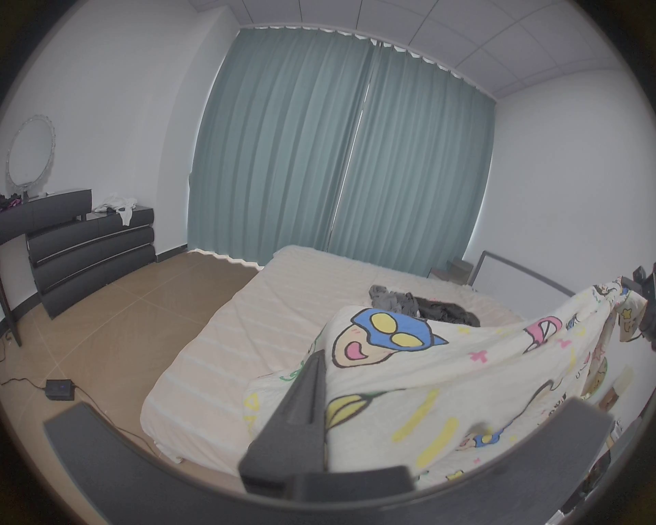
In terms of distance to the camera, which is greater: point [285, 145] or point [384, 246]?
=> point [384, 246]
please estimate depth for point [253, 113]
In centimeters, please. Just the number.
=> 138
How far into the scene is point [354, 182], counting from the camera? In centimeters, please. Just the number.
=> 162
Point [439, 268] is how far from the camera? In centimeters, please. Just the number.
=> 194
Need depth of point [193, 170] from the camera. In centimeters, please. Just the number.
=> 154
What depth would a depth sensor at the camera report for point [171, 215]? In centimeters, please. Just the number.
=> 146
what's the real distance point [193, 170] to point [171, 215]
In centimeters, please. Just the number.
=> 55
